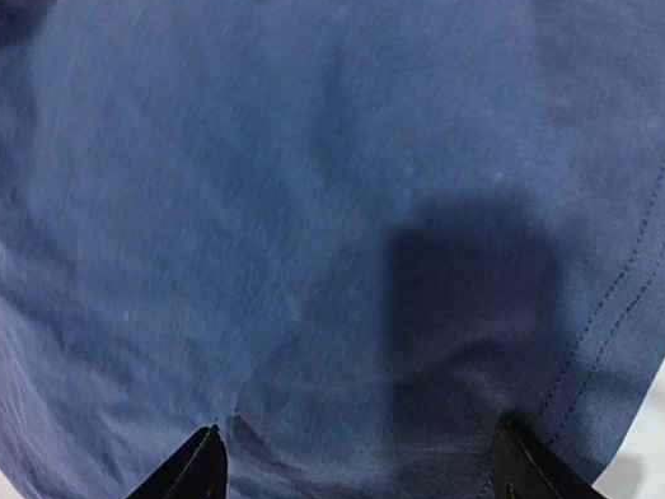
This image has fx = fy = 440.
**Question:** Work out how far pixel column 359, row 119 is from the camera's viewpoint. Report lengths in centimetres. No need to be exact. Digits only.
**Answer:** 9

**Question:** What's the distance from my viewpoint to pixel column 123, row 400, in centimetres? No need to be exact. Digits only.
**Answer:** 12

**Question:** Give the 3D distance separating pixel column 337, row 484 and pixel column 466, row 172. Report lengths in centimetres. No need to be exact. Digits only.
**Answer:** 8

**Question:** In this picture, how far from the camera is pixel column 645, row 346, in centimetres? No need to be exact. Digits only.
**Answer:** 8

**Question:** Estimate, in the real 3D scene, the distance from pixel column 645, row 346 to pixel column 123, row 400. Report lengths in centimetres. No need to be exact. Digits only.
**Answer:** 15

**Question:** how far apart pixel column 383, row 64 and pixel column 424, row 227
Report lengths in centimetres. No need to be exact. Digits only.
**Answer:** 4

**Question:** What's the distance from my viewpoint to pixel column 424, row 227, in centimetres? No need to be exact. Digits only.
**Answer:** 9

